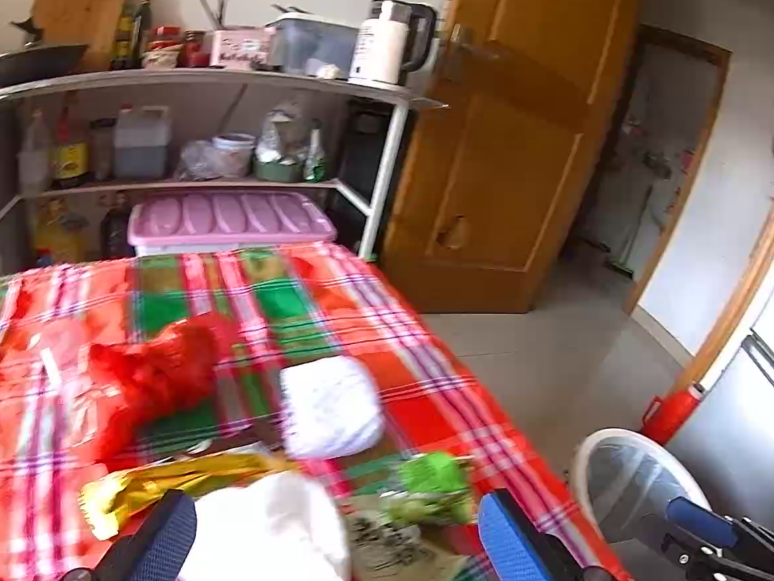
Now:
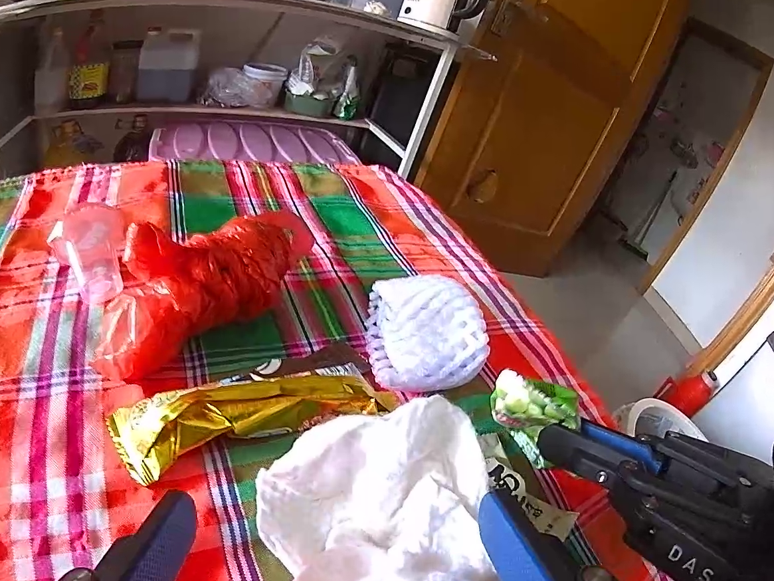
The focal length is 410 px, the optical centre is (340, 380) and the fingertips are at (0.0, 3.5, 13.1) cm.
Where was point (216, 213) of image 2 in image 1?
[168, 309]
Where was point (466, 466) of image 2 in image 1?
[320, 523]
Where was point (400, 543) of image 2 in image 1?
out of view
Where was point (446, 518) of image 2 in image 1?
[301, 563]
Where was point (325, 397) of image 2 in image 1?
[227, 472]
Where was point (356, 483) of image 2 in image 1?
[231, 537]
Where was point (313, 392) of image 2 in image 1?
[219, 469]
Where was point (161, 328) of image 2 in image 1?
[115, 421]
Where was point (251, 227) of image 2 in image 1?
[181, 332]
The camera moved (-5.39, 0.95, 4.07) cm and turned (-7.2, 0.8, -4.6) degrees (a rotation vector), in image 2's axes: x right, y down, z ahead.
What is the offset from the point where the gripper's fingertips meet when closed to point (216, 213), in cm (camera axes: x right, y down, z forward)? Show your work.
In image 1: (168, 309)
Lens distortion: noticeable, but triangulation still works here
Corrected for the turn = (168, 309) rotated by (7.2, -0.8, 4.6) degrees = (164, 239)
Disparity in x = 164 − 216 = -52 px
Pixels from centre = 164 − 340 = -176 px
Depth = (focal length × move right − pixels from centre × move ahead) / disparity = (410 × (-5.39) − (-176) × 4.07) / (-52) = (-2209.9 − (-716.32)) / (-52) = -1493.58 / (-52) = 28.7 cm
Right of the camera ≈ -9.6 cm
Down from the camera ≈ -12.9 cm
From the fingertips = (right, down, depth) − fingertips = (-9.6, -12.9, 28.7) − (0.0, 3.5, 13.1) = (-9.6, -16.4, 15.6) cm
Would closing now pinch that exact spot? no
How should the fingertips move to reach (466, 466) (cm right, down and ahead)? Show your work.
In image 1: (320, 523)
Lens distortion: small
Corrected for the turn = (320, 523) rotated by (7.2, -0.8, 4.6) degrees = (306, 465)
Disparity in x = 306 − 466 = -160 px
Pixels from centre = 306 − 340 = -34 px
Depth = (focal length × move right − pixels from centre × move ahead) / disparity = (410 × (-5.39) − (-34) × 4.07) / (-160) = (-2209.9 − (-138.38)) / (-160) = -2071.52 / (-160) = 12.9 cm
Right of the camera ≈ 4.1 cm
Down from the camera ≈ 2.8 cm
From the fingertips = (right, down, depth) − fingertips = (4.1, 2.8, 12.9) − (0.0, 3.5, 13.1) = (4.1, -0.7, -0.2) cm
Would closing now pinch that exact spot? maybe
